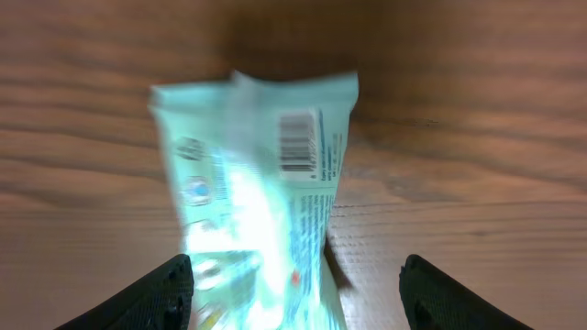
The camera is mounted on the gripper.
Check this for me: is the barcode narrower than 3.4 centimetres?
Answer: Yes.
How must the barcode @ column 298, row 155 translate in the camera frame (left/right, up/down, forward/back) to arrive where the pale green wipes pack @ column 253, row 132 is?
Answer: Left 2 centimetres, up 1 centimetre, forward 0 centimetres.
